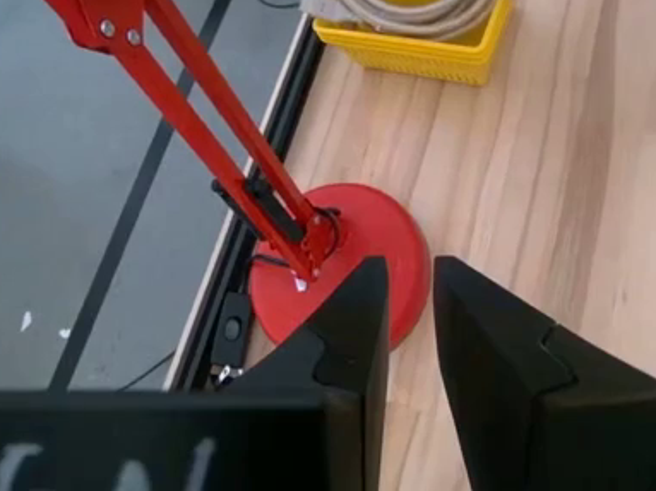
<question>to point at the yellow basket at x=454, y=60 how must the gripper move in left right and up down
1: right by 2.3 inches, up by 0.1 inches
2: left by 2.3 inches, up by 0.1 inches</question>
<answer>1: right by 2.3 inches, up by 0.1 inches</answer>
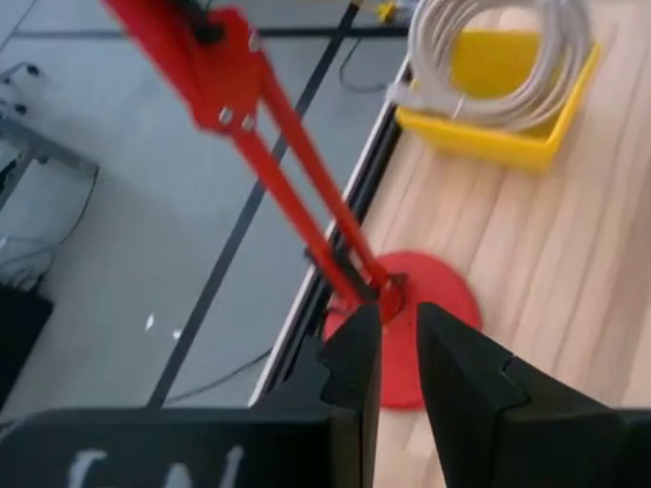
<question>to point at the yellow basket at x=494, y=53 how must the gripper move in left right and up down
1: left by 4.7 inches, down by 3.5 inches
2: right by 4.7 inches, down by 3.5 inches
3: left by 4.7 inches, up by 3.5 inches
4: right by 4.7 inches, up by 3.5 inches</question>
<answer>4: right by 4.7 inches, up by 3.5 inches</answer>
